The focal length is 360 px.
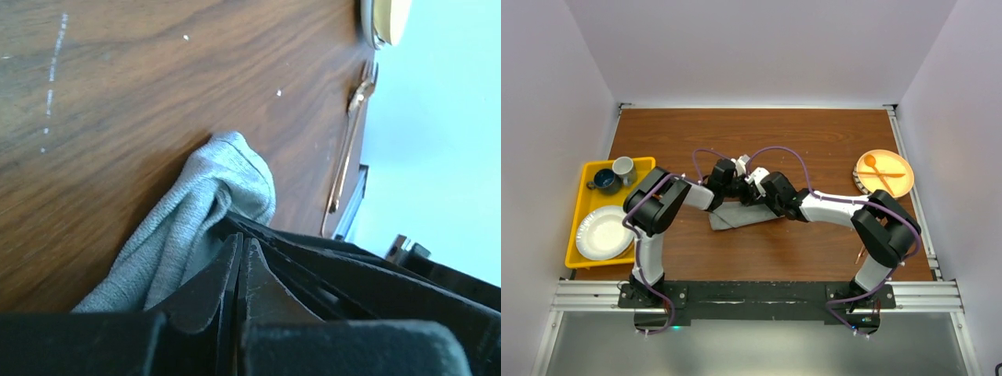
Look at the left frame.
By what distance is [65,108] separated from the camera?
4.03 inches

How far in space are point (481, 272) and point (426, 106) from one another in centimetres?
36.5

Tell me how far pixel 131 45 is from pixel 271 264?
9.8 centimetres

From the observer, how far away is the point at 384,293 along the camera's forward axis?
124 mm

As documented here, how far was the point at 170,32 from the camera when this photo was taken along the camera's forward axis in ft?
0.435

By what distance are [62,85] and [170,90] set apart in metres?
0.046

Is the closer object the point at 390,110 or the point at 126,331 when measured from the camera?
the point at 126,331

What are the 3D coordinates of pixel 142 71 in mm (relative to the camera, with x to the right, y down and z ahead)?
(-37, -40, 125)

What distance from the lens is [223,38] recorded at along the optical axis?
0.165 m

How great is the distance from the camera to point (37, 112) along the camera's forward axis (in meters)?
0.095

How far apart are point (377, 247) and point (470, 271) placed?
0.616ft

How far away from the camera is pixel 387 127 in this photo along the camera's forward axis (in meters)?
0.642

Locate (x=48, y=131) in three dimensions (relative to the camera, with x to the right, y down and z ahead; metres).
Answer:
(-0.055, -0.016, 0.099)

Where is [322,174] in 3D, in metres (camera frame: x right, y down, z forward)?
(0.081, -0.016, 0.397)

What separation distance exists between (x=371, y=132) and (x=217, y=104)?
54.6 centimetres

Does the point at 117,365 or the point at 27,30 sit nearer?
the point at 117,365

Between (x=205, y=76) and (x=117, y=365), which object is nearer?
(x=117, y=365)

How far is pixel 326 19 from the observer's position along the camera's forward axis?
0.291 metres

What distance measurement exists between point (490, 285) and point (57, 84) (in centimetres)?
15.1

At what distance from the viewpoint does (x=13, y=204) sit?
9.5cm

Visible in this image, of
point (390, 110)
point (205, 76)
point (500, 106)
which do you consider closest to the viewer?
point (205, 76)

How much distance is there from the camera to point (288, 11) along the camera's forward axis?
220 mm

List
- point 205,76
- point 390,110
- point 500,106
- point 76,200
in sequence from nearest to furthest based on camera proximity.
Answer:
1. point 76,200
2. point 205,76
3. point 500,106
4. point 390,110
